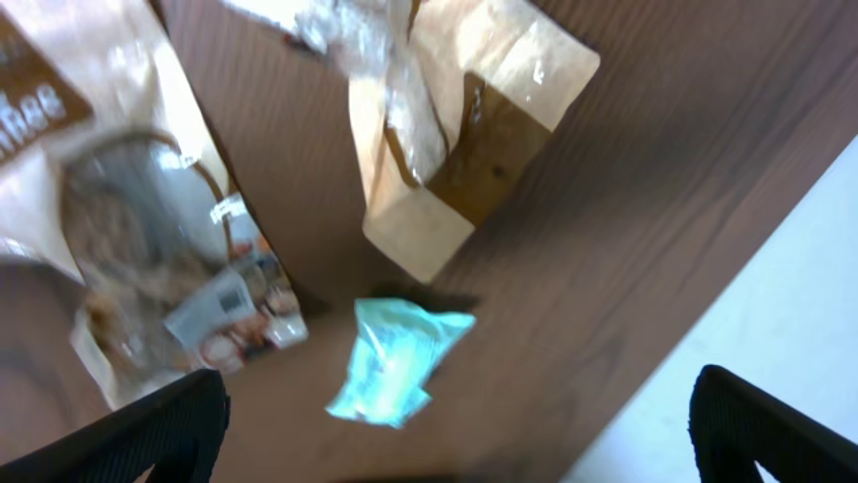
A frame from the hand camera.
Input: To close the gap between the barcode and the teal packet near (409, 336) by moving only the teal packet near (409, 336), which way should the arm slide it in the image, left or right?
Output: left
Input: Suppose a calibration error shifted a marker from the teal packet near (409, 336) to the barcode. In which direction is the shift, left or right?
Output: left
